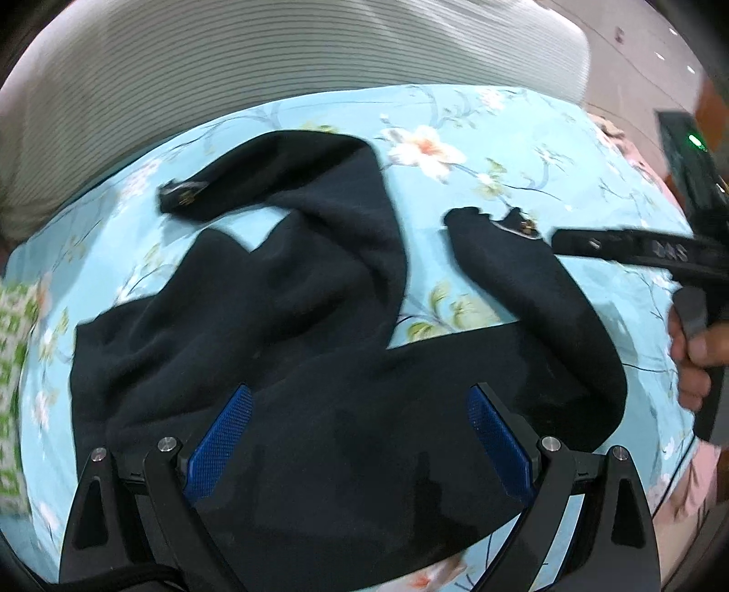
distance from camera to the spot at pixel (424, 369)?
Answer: 7 in
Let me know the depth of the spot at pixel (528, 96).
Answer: 16 in
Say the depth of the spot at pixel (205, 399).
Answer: 7 in
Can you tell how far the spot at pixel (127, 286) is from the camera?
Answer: 9 in
